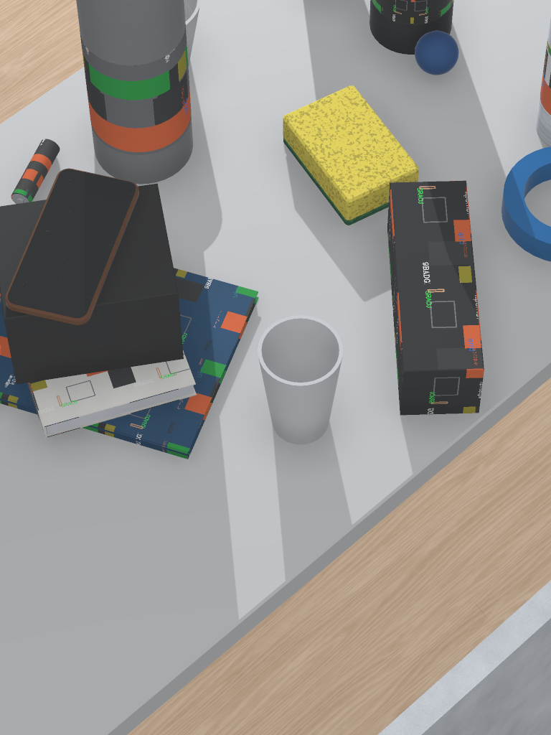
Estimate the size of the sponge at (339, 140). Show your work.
True span ≈ 11.6 cm
Endpoints: (311, 103), (388, 204)
Span in the image = √((388 − 311)² + (204 − 103)²) = 127 px
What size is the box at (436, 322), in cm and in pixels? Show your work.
True span ≈ 20.1 cm
Endpoints: (427, 182), (443, 413)
Span in the image = √((443 − 427)² + (413 − 182)²) = 232 px
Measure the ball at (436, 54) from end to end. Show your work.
True span ≈ 3.9 cm
Endpoints: (436, 31), (436, 75)
Span in the image = 75 − 31 = 44 px
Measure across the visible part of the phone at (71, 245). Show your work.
True span ≈ 7.1 cm
Endpoints: (33, 230), (112, 262)
Span in the image = √((112 − 33)² + (262 − 230)²) = 85 px
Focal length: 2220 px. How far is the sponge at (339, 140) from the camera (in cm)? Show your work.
Distance = focal length × true span / span in the image = 2220 × 11.6 / 127 = 202.8 cm
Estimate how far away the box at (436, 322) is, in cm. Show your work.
Distance = focal length × true span / span in the image = 2220 × 20.1 / 232 = 192.3 cm
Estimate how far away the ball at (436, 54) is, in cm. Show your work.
Distance = focal length × true span / span in the image = 2220 × 3.9 / 44 = 196.8 cm
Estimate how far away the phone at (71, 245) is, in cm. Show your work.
Distance = focal length × true span / span in the image = 2220 × 7.1 / 85 = 185.4 cm
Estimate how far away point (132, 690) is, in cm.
168.1
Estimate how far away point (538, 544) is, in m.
2.505
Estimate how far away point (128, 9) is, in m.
1.769
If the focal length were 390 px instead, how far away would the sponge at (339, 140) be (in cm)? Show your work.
Distance = focal length × true span / span in the image = 390 × 11.6 / 127 = 35.6 cm
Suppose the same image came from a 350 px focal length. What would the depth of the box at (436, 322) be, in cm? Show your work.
Distance = focal length × true span / span in the image = 350 × 20.1 / 232 = 30.3 cm
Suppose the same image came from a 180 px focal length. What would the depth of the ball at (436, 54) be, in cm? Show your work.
Distance = focal length × true span / span in the image = 180 × 3.9 / 44 = 16.0 cm
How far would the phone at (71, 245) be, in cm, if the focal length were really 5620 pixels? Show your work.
Distance = focal length × true span / span in the image = 5620 × 7.1 / 85 = 469.4 cm
